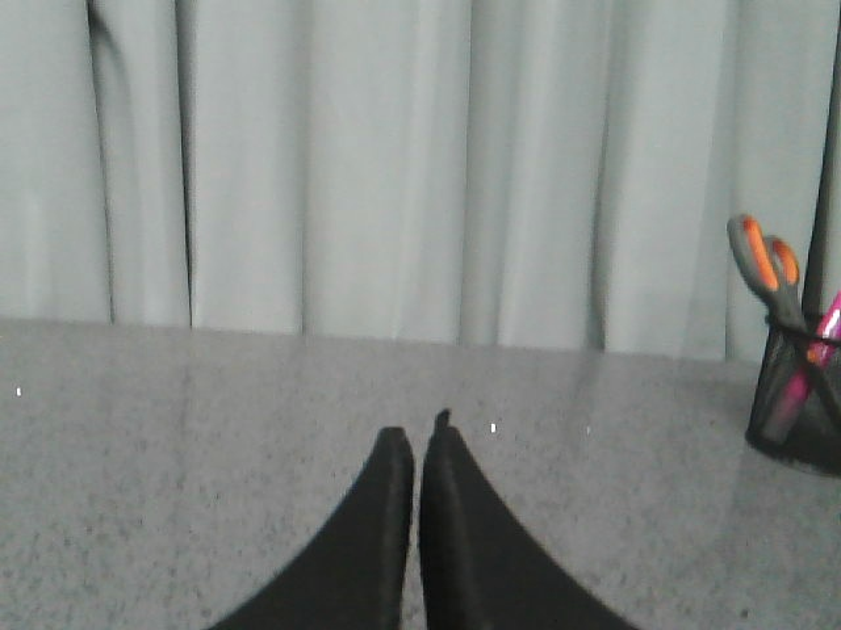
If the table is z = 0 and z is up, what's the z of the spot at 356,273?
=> About 0.060 meters.
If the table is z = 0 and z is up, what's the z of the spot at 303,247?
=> About 0.083 meters.
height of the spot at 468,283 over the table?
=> About 0.056 meters.
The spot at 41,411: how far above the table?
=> About 0.000 meters.
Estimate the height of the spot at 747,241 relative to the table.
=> About 0.144 meters.
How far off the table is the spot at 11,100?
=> About 0.199 meters.
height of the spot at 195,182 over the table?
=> About 0.141 meters.
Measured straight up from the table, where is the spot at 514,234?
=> About 0.113 meters.
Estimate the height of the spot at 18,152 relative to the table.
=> About 0.154 meters.
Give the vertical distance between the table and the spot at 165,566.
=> About 0.000 meters.
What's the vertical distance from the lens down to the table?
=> About 0.196 meters.
